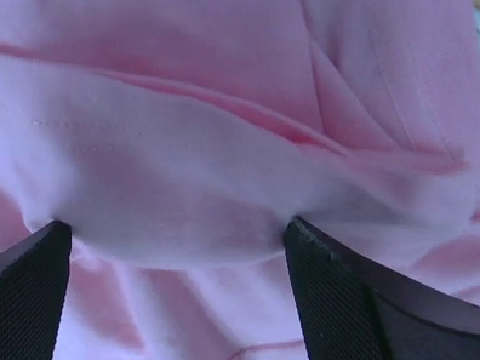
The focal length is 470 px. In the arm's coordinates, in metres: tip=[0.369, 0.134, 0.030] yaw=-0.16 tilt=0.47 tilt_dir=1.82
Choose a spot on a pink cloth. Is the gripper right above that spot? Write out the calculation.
Pink cloth: at (165, 67)
Where the gripper would land: (179, 235)
Gap right in the image ~ -0.004 m
Gap up in the image ~ 0.052 m
Image right, in the arm's axes = (cos(yaw), sin(yaw)) = (cos(-0.16), sin(-0.16)) = (0.987, -0.159)
Image up, in the arm's axes = (-sin(yaw), cos(yaw)) = (0.159, 0.987)
Move = gap right * image right + gap up * image up = -0.004 * (0.987, -0.159) + 0.052 * (0.159, 0.987) = (0.004, 0.052) m
New position = tip + move = (0.369, 0.134) + (0.004, 0.052) = (0.373, 0.186) m
Distance to move = sqrt(0.004**2 + 0.052**2) = 0.052 m
Lined up (within 0.02 m)? 0.052 >= 0.02, so no
